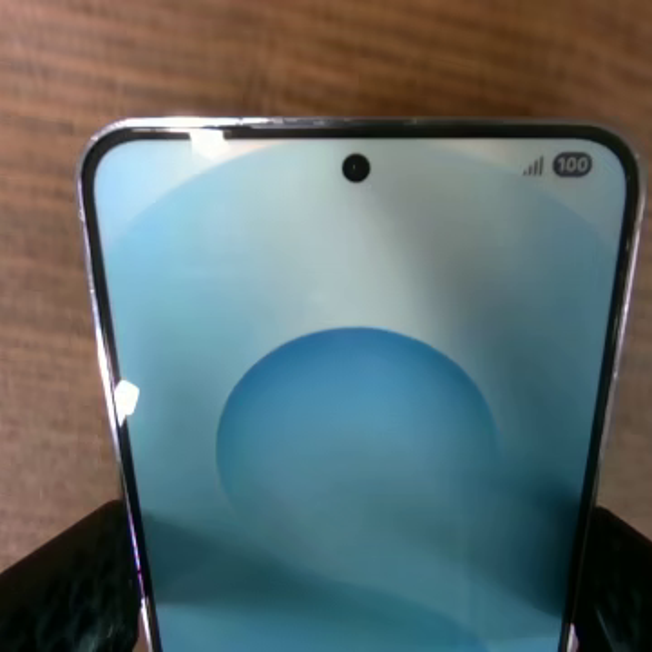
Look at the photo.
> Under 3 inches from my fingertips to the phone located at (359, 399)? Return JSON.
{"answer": true}
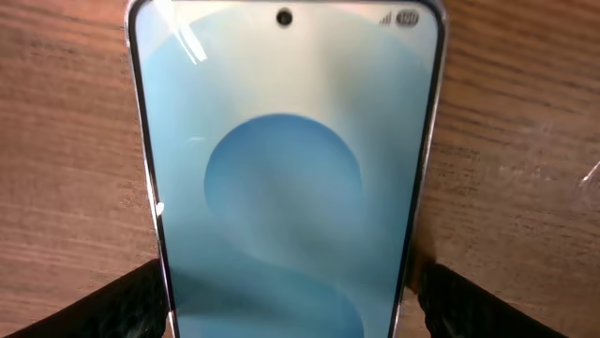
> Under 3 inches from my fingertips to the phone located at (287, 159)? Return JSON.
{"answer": true}
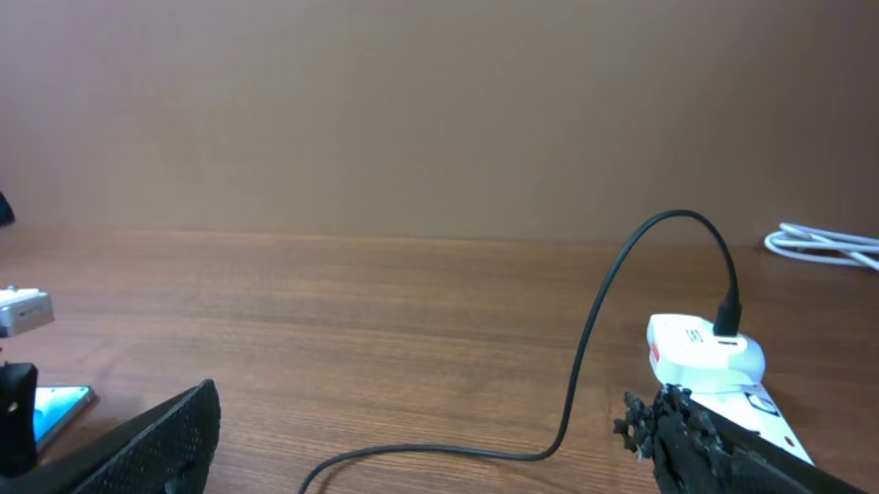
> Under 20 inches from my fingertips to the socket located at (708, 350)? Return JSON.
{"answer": true}
